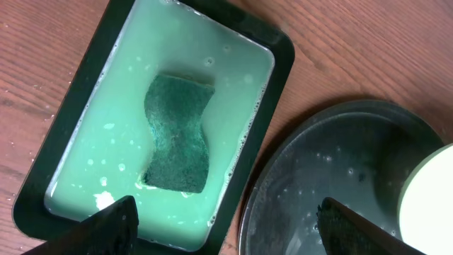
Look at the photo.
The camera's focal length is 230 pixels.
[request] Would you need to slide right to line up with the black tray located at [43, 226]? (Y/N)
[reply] N
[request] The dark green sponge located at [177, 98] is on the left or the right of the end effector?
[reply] left
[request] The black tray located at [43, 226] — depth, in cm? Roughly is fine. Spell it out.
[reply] twenty-one centimetres
